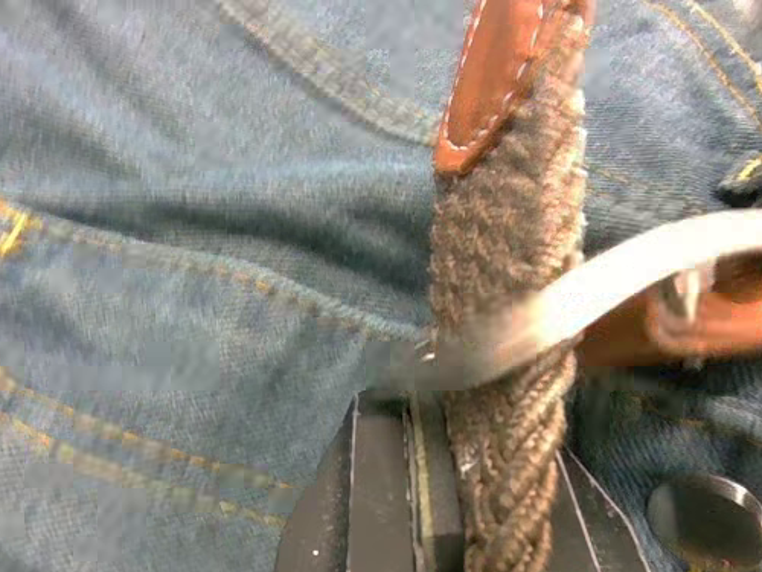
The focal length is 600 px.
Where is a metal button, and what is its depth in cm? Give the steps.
Location: (730, 534)
Edges: (696, 566), (729, 481)
Size in the image = √((729 − 696)² + (566 − 481)²) = 91 px
True size ≈ 1.3 cm
Distance = focal length × true size ÷ size in the image = 600 × 1.3 ÷ 91 = 8.6 cm
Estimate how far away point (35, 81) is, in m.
0.127
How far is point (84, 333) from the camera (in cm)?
10.8
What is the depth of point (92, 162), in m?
0.123
